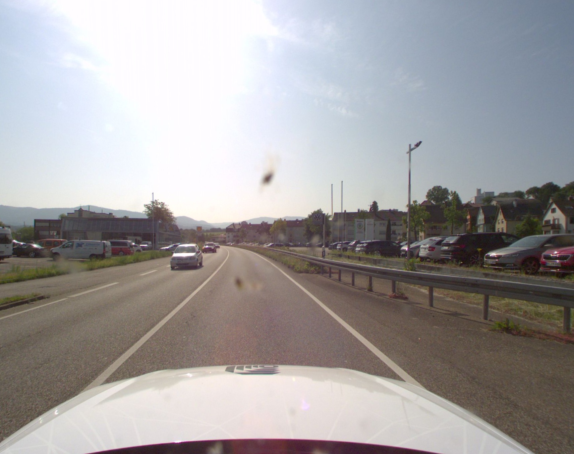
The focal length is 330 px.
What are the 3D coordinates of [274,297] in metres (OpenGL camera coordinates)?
(-0.42, -1.95, -9.10)

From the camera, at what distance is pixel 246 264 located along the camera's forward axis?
76.1 ft

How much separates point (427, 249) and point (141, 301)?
53.2 feet

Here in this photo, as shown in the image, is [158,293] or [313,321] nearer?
[313,321]

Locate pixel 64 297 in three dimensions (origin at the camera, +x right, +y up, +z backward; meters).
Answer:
(-6.76, -2.09, -8.98)

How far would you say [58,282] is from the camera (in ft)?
43.9

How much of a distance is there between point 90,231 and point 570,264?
7448cm

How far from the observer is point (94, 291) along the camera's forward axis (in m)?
10.4

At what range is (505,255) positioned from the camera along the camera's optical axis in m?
13.1

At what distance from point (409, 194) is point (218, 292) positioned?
12364 millimetres

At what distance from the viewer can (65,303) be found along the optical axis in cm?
807

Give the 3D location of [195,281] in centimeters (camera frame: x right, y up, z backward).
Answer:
(-379, -220, -1281)

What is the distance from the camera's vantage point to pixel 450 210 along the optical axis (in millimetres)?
78019

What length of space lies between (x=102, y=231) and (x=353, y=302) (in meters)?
70.6

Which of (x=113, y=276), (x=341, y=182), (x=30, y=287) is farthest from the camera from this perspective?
(x=341, y=182)

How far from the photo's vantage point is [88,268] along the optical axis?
1907cm

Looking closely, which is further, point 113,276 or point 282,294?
point 113,276

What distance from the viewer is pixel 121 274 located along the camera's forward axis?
54.7ft

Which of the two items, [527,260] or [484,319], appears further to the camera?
[527,260]

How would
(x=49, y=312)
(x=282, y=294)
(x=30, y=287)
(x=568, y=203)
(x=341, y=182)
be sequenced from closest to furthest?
1. (x=49, y=312)
2. (x=282, y=294)
3. (x=30, y=287)
4. (x=341, y=182)
5. (x=568, y=203)

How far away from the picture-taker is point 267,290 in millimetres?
10252

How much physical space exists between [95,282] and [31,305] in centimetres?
552

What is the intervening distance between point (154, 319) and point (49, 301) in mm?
4536
